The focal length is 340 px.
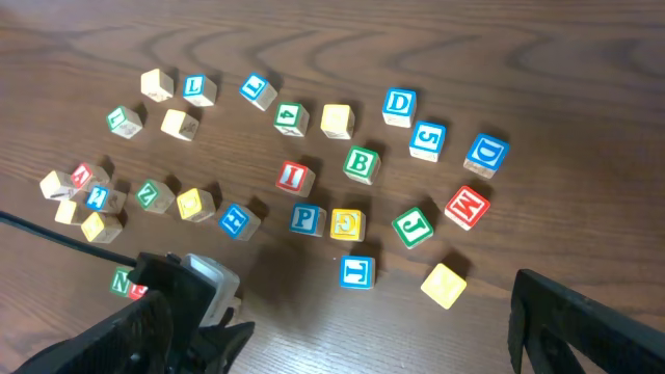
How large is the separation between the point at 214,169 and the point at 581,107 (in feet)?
1.39

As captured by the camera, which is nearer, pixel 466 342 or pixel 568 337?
pixel 568 337

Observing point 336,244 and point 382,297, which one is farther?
point 336,244

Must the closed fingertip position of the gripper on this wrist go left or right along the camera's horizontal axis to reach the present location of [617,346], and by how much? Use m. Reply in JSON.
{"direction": "right", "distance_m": 0.052}

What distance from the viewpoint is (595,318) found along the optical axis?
65mm

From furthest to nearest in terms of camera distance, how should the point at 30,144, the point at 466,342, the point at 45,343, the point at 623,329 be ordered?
1. the point at 30,144
2. the point at 45,343
3. the point at 466,342
4. the point at 623,329

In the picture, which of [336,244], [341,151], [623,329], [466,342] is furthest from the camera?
[341,151]

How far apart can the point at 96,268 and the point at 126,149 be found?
173mm

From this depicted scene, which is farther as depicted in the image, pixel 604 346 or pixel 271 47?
pixel 271 47

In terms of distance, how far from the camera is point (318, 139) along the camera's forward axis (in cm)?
41.0

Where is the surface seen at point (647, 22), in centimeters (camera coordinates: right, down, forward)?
(32.1, -16.5, 33.8)

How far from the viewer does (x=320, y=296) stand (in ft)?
1.20

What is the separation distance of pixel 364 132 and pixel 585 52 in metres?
0.24

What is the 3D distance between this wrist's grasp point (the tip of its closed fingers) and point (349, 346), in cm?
28.4

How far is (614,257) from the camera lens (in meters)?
0.30

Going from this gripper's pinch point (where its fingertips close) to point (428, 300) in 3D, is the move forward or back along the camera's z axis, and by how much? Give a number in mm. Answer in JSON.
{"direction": "forward", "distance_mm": 240}

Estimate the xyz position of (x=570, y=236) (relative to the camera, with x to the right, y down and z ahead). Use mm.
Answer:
(227, 48, 313)

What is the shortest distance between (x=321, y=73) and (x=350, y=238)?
219 millimetres

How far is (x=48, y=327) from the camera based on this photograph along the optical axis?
460 millimetres

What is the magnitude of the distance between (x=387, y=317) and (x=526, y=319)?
27.3cm

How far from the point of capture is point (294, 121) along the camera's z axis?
1.280 ft

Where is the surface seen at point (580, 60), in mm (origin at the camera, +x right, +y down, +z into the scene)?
(261, -130, 348)

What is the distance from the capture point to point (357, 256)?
0.36 m

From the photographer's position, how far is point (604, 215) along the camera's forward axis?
12.20 inches

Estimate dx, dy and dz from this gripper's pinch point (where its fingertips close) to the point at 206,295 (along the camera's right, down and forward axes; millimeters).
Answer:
(-86, 42, 140)

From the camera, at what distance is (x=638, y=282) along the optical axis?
29.2 cm
